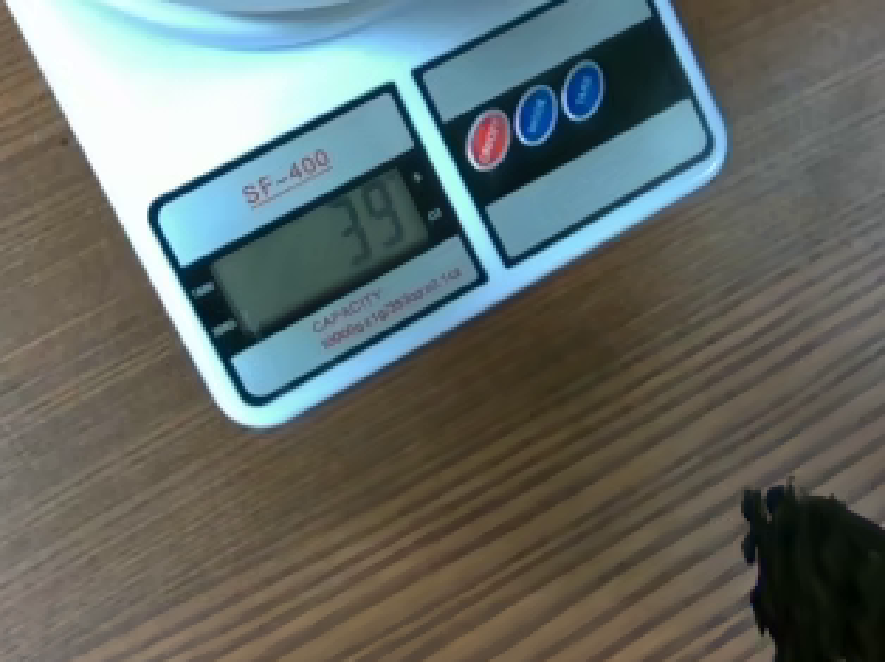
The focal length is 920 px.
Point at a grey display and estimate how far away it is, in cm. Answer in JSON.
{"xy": [333, 249], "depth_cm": 22.5}
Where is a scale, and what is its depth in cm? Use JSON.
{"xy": [359, 178], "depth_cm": 22.5}
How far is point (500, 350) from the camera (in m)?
0.248
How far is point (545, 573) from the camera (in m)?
0.245
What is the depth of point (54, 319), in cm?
23.1
